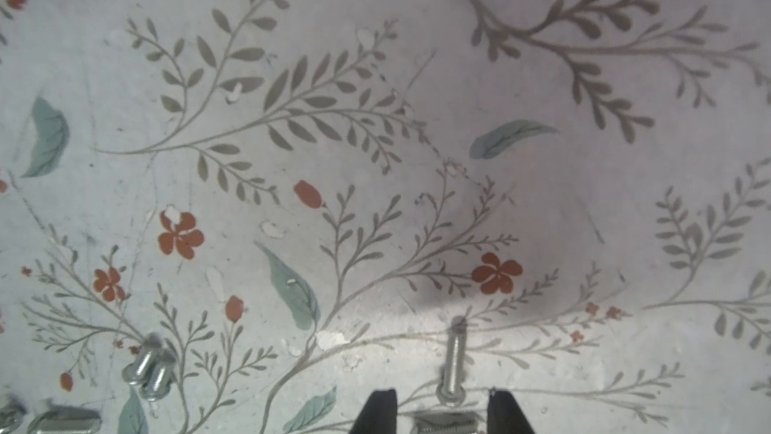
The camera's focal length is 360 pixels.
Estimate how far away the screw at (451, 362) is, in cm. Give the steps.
Physical span ≈ 3.1 cm
Edge pixels: (450, 406), (452, 320)
Apparent span = √((452 − 450)² + (406 − 320)²) = 86 px
Distance = focal length × physical span / apparent span = 360 × 3.1 / 86 = 13.0 cm
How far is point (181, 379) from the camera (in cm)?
13.8
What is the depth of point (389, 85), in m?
0.104
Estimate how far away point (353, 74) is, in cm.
10.4
